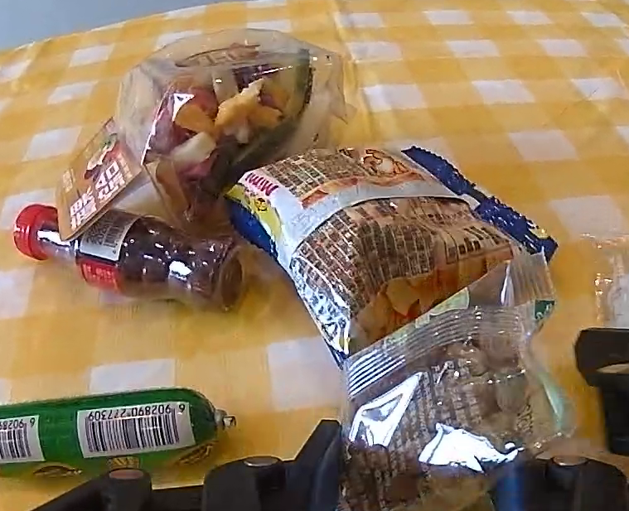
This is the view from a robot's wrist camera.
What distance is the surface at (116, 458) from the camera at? The depth is 6 inches.
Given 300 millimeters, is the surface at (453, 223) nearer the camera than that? yes
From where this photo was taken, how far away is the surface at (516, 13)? 16 inches.
